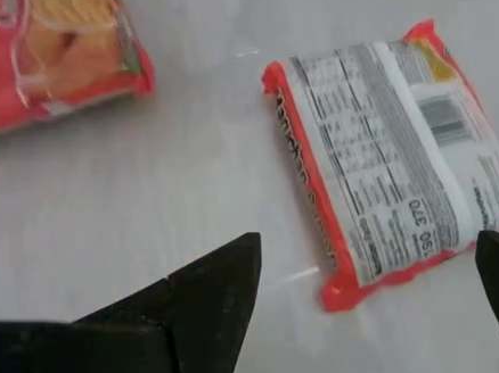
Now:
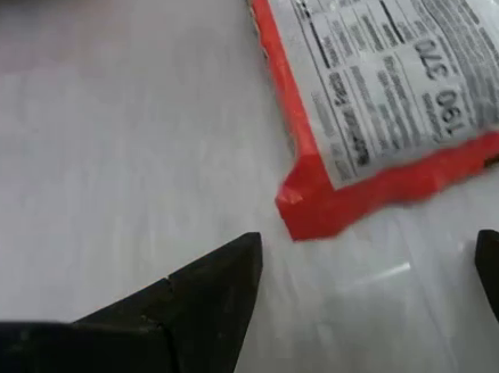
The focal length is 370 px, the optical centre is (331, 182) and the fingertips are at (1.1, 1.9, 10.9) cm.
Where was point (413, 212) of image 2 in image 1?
[394, 289]
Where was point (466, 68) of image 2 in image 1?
[436, 219]
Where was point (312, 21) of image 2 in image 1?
[346, 178]
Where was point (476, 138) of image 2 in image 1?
[434, 256]
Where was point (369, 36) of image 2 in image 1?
[382, 194]
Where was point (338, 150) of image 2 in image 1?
[365, 267]
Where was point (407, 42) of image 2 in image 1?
[404, 200]
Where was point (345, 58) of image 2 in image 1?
[368, 208]
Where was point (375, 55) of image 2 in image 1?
[386, 208]
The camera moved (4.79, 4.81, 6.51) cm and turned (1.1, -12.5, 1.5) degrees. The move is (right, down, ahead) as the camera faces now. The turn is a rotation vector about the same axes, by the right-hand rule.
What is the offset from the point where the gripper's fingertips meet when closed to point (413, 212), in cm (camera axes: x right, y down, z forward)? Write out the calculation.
Same point in image 1: (394, 289)
Lens distortion: small
With the camera's turn undone = (394, 289) rotated by (-1.1, 12.5, -1.5) degrees = (486, 301)
Disparity in y = 301 - 212 = 89 px
Pixels from centre = 301 - 182 = 119 px
Depth = (focal length · move down - pixels from centre · move ahead) / disparity = (370 · 4.81 - 119 · 6.51) / 89 = (1779.7 - 774.69) / 89 = 1005.01 / 89 = 11.3 cm
Right of the camera = (x - centre x) · depth / focal length = (413 - 331) · 11.3 / 370 = 2.5 cm
Down from the camera = (y - centre y) · depth / focal length = (212 - 182) · 11.3 / 370 = 0.9 cm
From the fingertips = (right, down, depth) - fingertips = (2.5, 0.9, 11.3) - (1.1, 1.9, 10.9) = (1.4, -1.0, 0.4) cm
Between the fingers? maybe
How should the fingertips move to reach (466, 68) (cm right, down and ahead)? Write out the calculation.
Same point in image 1: (436, 219)
Lens distortion: small
With the camera's turn undone = (436, 219) rotated by (-1.1, 12.5, -1.5) degrees = (532, 226)
Disparity in y = 226 - 68 = 158 px
Pixels from centre = 226 - 182 = 44 px
Depth = (focal length · move down - pixels from centre · move ahead) / disparity = (370 · 4.81 - 44 · 6.51) / 158 = (1779.7 - 286.44) / 158 = 1493.26 / 158 = 9.5 cm
Right of the camera = (x - centre x) · depth / focal length = (466 - 331) · 9.5 / 370 = 3.5 cm
Down from the camera = (y - centre y) · depth / focal length = (68 - 182) · 9.5 / 370 = -2.9 cm
From the fingertips = (right, down, depth) - fingertips = (3.5, -2.9, 9.5) - (1.1, 1.9, 10.9) = (2.4, -4.8, -1.4) cm
Between the fingers? no
